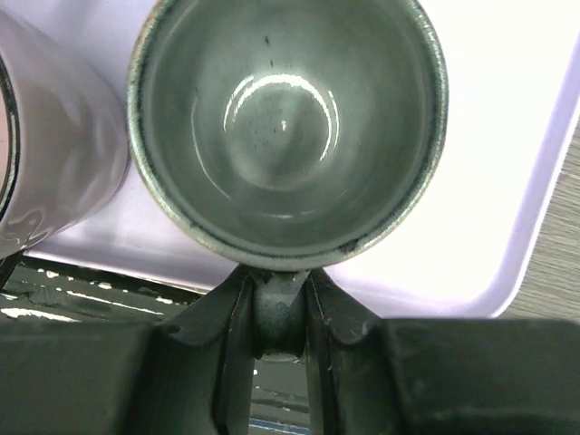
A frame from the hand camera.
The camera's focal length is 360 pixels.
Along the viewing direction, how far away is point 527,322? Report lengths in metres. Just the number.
0.034
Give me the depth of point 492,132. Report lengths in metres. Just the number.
0.179
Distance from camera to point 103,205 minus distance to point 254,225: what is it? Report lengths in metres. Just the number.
0.057
